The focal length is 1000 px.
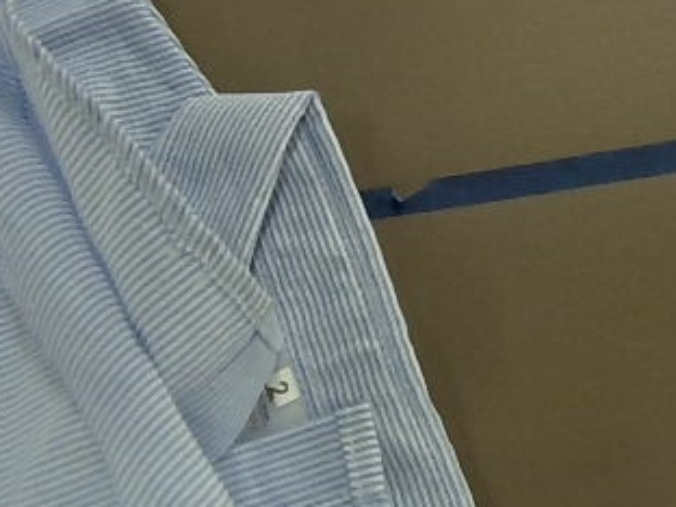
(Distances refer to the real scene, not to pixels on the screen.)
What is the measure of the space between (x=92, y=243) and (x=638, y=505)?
0.168m

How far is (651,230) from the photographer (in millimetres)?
285

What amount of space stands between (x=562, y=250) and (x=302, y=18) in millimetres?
113

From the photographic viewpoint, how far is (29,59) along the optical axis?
0.893 ft

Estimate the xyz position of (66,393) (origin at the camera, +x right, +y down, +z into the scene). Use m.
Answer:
(-0.078, 0.040, 0.299)

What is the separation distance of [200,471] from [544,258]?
0.372ft

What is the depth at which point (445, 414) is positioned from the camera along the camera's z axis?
0.956 feet

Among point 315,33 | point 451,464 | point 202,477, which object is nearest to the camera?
point 202,477

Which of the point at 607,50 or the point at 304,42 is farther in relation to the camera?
the point at 304,42

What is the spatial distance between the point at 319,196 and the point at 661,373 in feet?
0.373

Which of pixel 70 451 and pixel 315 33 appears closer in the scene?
pixel 70 451

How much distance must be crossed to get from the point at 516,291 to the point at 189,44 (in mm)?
135

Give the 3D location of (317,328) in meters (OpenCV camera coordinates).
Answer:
(-0.006, 0.022, 0.303)

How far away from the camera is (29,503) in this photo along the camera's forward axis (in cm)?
30.0

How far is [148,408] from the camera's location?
0.882 feet

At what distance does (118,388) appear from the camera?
27.3 centimetres

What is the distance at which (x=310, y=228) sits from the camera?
0.306 m

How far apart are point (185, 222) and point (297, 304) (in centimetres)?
5.6

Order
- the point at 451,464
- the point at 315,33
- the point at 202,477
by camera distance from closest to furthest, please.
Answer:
the point at 202,477
the point at 451,464
the point at 315,33

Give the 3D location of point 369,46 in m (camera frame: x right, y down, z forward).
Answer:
(0.010, -0.066, 0.317)

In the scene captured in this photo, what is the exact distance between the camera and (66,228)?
11.20 inches

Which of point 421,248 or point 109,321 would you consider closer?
point 109,321

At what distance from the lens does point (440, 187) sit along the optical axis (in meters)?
0.303
